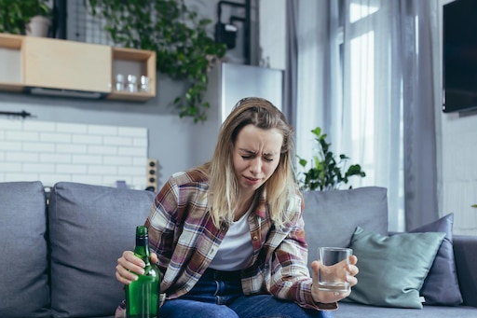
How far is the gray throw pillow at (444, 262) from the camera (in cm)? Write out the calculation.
Opposite edges: (442, 216), (452, 306)
Physical size ≈ 32.8 cm
Size in pixels = √((452 - 442)² + (306 - 216)²) = 91 px
Focal length ≈ 590 px
Depth = focal length × physical size / size in pixels = 590 × 32.8 / 91 = 212.7 cm
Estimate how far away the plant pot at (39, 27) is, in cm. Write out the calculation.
Opposite edges: (26, 26), (49, 26)
Physical size ≈ 16.9 cm
Size in pixels = 49 - 26 = 23 px
Depth = focal length × physical size / size in pixels = 590 × 16.9 / 23 = 433.5 cm
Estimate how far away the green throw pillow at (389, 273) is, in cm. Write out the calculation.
Opposite edges: (350, 239), (444, 239)
Physical size ≈ 34.1 cm
Size in pixels = 444 - 350 = 94 px
Depth = focal length × physical size / size in pixels = 590 × 34.1 / 94 = 214.0 cm
